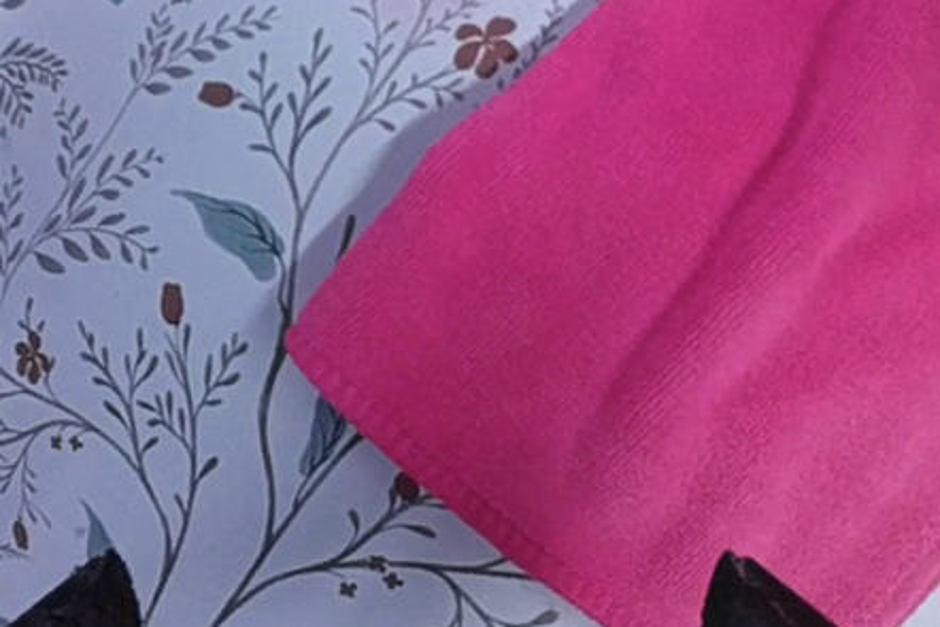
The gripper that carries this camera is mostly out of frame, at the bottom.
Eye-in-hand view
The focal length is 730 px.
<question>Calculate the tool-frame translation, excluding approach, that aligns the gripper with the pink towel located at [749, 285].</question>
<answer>In the gripper frame, pointing the fingers straight at the pink towel located at [749, 285] calls for a shift of 6.5 cm to the right and 2.2 cm up.</answer>
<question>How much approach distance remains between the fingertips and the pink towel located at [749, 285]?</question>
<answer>5.4 cm along the approach axis.</answer>
